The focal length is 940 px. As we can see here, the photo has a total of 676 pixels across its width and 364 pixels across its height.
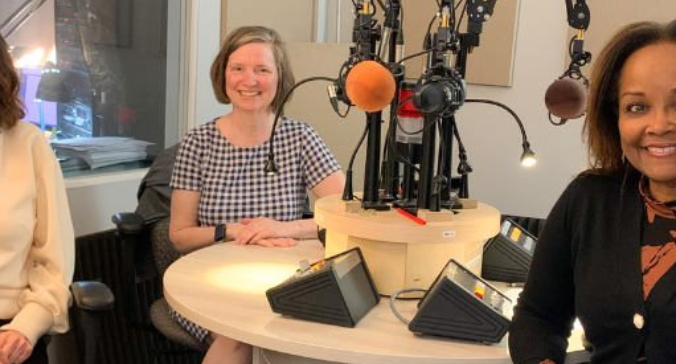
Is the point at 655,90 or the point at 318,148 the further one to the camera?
the point at 318,148

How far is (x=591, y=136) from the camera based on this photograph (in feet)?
5.48

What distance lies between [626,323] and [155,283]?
218cm

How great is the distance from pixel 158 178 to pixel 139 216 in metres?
0.23

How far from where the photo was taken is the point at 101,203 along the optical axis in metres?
3.21

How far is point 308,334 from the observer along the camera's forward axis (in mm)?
1727

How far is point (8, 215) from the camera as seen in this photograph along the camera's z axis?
2.13 meters

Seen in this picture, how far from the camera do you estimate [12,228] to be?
2.13 m

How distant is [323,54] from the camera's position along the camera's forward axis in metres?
3.67

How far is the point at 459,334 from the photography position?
1.75m

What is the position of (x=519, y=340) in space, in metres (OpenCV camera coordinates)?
(0.32, 0.28, 1.68)

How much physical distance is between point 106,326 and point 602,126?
2.09 metres

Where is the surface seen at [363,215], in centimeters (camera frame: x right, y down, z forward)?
(5, 7, 200)

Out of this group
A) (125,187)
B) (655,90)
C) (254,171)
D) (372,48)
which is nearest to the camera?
(655,90)

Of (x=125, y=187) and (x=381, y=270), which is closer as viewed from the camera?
(x=381, y=270)

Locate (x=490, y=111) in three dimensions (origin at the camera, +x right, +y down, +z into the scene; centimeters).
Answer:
(63, -29, 393)

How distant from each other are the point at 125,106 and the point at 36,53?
428 millimetres

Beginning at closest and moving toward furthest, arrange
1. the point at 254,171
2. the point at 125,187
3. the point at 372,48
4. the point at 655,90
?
the point at 655,90 → the point at 372,48 → the point at 254,171 → the point at 125,187

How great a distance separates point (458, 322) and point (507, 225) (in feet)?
1.94

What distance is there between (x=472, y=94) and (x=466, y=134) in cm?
18

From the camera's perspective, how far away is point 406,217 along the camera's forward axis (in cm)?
199

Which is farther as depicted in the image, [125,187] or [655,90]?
[125,187]

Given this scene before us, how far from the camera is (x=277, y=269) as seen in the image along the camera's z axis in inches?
87.0
